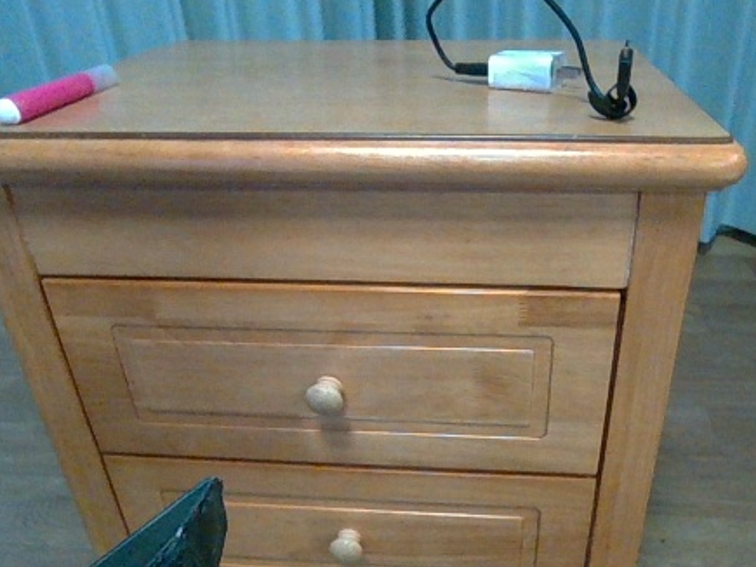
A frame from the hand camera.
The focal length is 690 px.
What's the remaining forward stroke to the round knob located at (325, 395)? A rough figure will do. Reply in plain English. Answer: In the gripper's forward direction, the gap from the tips to the round knob located at (325, 395) measures 30 cm.
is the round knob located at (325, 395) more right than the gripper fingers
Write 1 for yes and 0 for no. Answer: 0
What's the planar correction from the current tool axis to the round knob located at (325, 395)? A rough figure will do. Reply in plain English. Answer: To center the round knob located at (325, 395) on the tool axis, the gripper moves 8 cm to the left and 19 cm down.
